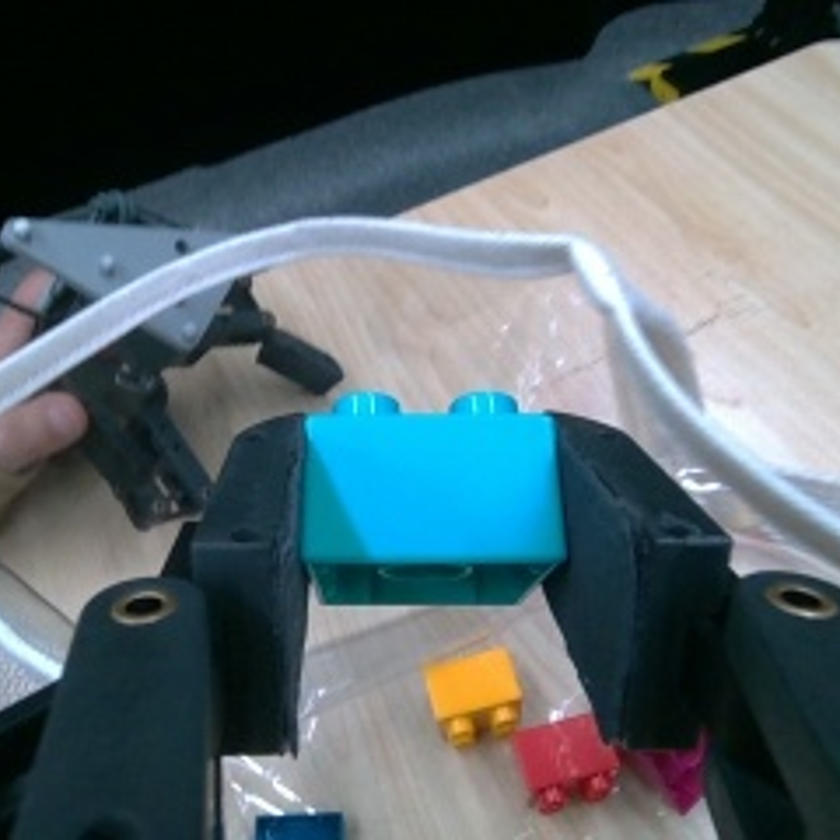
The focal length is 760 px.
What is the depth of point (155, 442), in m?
0.307
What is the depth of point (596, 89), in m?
1.401
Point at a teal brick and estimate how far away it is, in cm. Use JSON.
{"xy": [425, 502], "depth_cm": 9.2}
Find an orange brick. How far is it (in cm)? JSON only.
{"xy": [477, 694], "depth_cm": 26.4}
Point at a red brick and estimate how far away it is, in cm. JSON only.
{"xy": [565, 757], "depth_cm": 25.0}
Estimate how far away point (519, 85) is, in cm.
144.0
